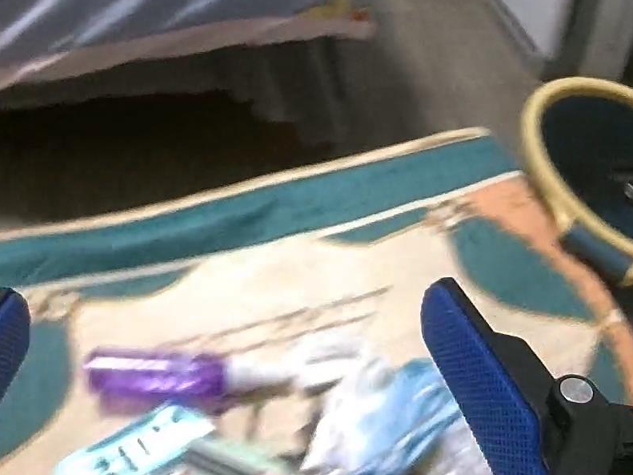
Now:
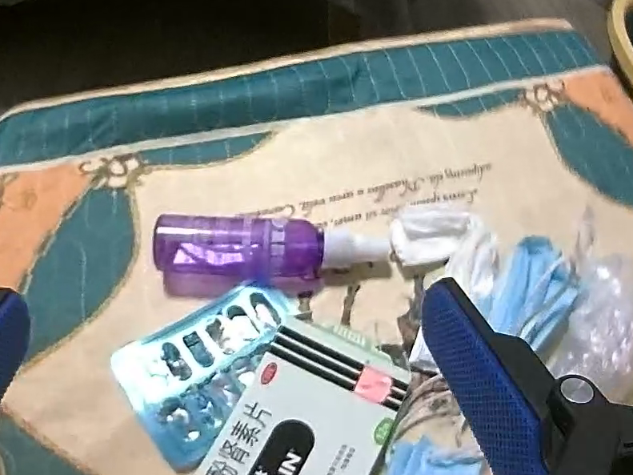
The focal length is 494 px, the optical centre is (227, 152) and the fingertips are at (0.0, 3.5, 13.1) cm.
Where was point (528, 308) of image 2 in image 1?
[406, 423]
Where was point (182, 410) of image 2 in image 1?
out of view
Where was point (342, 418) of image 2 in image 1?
out of view
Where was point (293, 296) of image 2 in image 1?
[206, 414]
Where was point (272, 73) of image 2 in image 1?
[193, 209]
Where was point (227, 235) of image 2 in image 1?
[150, 363]
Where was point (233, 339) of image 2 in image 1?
[154, 451]
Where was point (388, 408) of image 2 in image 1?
out of view
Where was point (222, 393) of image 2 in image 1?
out of view
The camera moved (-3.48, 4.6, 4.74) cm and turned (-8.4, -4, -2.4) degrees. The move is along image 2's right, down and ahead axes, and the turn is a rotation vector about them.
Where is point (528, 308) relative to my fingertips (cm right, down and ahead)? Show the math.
Match in image 1: (406, 423)
Lens distortion: too large to triangulate
Estimated depth ~ 19.8 cm
Right of the camera ~ 14.5 cm
Down from the camera ~ 7.5 cm
From the fingertips = (right, down, depth) - fingertips = (14.5, 7.5, 19.8) - (0.0, 3.5, 13.1) = (14.5, 4.0, 6.7) cm
Is that point where the fingertips would close? no
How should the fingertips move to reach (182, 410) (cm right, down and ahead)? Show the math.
Match in image 1: out of view, so can't triangulate
Estimated depth ~ 21.6 cm
Right of the camera ~ -2.2 cm
Down from the camera ~ 12.5 cm
From the fingertips = (right, down, depth) - fingertips = (-2.2, 12.5, 21.6) - (0.0, 3.5, 13.1) = (-2.2, 9.0, 8.5) cm
Is that point where the fingertips would close? no
